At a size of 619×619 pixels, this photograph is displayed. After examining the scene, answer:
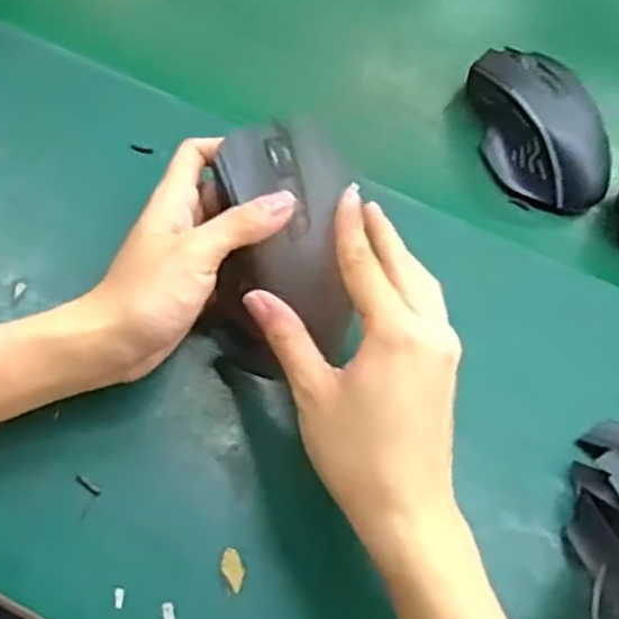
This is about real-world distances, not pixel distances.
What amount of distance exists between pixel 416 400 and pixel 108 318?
133 millimetres

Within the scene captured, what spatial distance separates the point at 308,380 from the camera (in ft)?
1.125

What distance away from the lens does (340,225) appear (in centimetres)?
36.7

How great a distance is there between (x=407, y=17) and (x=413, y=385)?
0.709 m

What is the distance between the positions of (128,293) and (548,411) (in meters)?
0.248

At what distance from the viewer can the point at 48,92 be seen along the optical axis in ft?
1.465

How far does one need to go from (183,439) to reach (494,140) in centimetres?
28.8

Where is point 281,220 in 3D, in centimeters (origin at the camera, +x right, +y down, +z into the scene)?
(-1.5, -4.2, 35.7)

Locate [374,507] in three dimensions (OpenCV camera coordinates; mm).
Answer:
(23, 79, 322)

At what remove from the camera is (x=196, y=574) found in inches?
14.01

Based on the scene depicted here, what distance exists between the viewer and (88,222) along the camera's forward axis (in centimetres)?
41.9

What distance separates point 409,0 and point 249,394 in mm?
667

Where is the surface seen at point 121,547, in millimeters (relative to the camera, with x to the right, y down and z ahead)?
(-90, 113, 350)

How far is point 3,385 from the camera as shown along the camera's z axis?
31.7 cm

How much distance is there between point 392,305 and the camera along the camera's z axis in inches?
13.24

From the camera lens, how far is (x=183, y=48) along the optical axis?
2.971 feet

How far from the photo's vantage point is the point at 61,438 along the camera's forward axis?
356 mm
